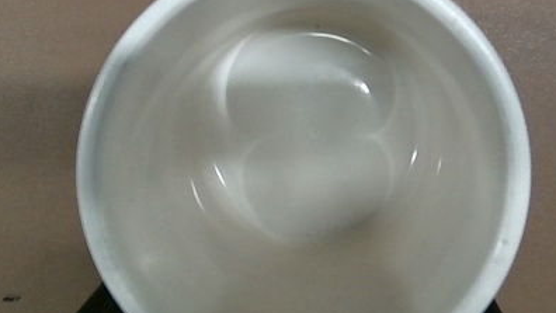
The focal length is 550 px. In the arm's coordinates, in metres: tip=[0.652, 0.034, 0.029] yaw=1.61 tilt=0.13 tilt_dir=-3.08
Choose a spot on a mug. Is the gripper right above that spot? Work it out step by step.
Mug: at (301, 174)
Where the gripper would land: (296, 274)
Error right in the picture ≈ 0.000 m
Error up in the picture ≈ 0.027 m
Picture right, in the arm's axes = (cos(yaw), sin(yaw)) = (cos(1.61), sin(1.61)) = (-0.039, 0.999)
Picture up, in the arm's axes = (-sin(yaw), cos(yaw)) = (-0.999, -0.039)
Move = error right · picture right + error up · picture up = 0.000 · (-0.039, 0.999) + 0.027 · (-0.999, -0.039) = (-0.027, -0.001) m
Goal = tip + move = (0.652, 0.034) + (-0.027, -0.001) = (0.625, 0.033) m
Length of the move = √((-0.027)² + (-0.001)²) = 0.027 m
Lined up (within 0.02 m)? 0.027 ≥ 0.02, so no
